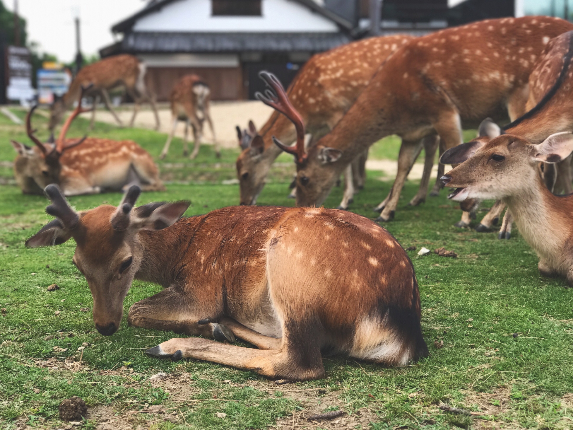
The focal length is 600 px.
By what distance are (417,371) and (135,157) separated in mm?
7160

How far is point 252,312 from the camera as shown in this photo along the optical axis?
10.6 ft

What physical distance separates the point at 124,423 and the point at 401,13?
91.1ft

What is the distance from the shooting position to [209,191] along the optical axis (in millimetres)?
8958

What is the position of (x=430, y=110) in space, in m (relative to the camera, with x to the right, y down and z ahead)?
(1.49, -1.08, 6.22)

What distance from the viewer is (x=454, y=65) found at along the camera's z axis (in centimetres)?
615

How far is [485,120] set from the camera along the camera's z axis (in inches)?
188

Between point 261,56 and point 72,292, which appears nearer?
point 72,292

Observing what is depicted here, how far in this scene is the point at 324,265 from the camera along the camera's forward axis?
290 cm

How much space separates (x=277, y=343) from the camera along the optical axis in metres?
3.08

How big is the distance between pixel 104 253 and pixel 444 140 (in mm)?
4122

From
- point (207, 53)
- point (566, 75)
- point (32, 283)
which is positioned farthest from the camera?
point (207, 53)

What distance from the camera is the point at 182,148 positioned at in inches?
603

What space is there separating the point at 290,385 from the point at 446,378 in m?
0.70

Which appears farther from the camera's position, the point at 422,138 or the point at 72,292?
the point at 422,138

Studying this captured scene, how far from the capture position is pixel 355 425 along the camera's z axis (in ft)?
7.73

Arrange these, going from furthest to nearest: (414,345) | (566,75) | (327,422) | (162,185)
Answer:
(162,185) → (566,75) → (414,345) → (327,422)

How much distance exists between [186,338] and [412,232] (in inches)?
124

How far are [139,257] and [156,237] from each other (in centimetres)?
20

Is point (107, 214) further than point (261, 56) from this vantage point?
No

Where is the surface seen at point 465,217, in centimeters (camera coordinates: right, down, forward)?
(178, 2, 599)

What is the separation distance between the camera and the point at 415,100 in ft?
20.5

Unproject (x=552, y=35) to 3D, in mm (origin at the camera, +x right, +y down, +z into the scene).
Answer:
(2653, -1791, 6002)
